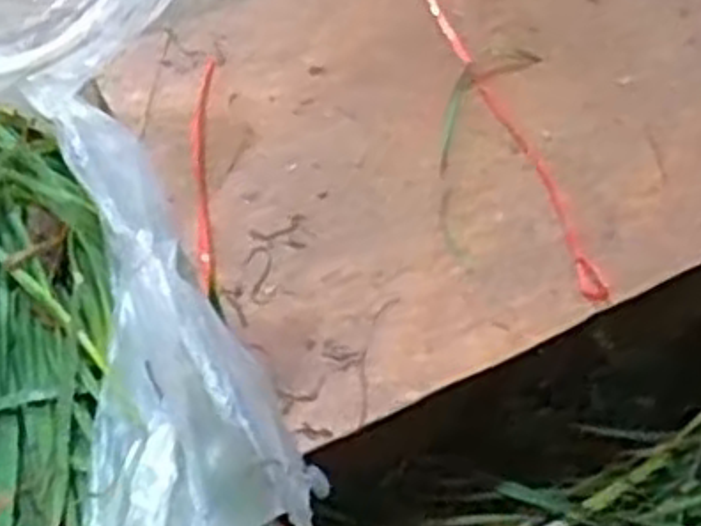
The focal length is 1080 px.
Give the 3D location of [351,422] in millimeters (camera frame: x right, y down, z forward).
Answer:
(0, 89, 618)

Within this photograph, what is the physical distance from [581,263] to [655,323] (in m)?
0.235

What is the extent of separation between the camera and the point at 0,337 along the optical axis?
0.550 metres

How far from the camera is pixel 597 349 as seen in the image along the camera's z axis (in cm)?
88.5

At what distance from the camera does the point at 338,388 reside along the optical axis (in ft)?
2.060

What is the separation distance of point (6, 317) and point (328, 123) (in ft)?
0.847

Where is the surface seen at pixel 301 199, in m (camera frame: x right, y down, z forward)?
(-0.031, -0.041, 0.687)

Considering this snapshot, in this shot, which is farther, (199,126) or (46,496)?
(199,126)

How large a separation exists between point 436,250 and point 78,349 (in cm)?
24.4

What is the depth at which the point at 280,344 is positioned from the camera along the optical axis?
639mm

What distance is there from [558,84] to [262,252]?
229 mm

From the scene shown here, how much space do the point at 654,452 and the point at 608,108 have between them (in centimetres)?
24.3

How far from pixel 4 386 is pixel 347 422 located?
193 mm

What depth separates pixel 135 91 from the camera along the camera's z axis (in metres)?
0.728

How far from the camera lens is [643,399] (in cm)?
88.9

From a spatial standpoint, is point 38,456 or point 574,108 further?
point 574,108

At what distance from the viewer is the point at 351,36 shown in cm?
74.5

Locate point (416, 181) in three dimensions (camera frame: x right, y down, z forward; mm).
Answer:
(42, -52, 693)

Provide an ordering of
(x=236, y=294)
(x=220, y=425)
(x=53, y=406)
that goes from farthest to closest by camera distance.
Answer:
1. (x=236, y=294)
2. (x=53, y=406)
3. (x=220, y=425)

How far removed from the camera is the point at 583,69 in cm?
73.7

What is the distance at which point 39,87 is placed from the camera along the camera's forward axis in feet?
1.698

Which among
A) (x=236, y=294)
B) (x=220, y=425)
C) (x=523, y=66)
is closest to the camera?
(x=220, y=425)

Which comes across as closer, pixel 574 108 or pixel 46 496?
pixel 46 496
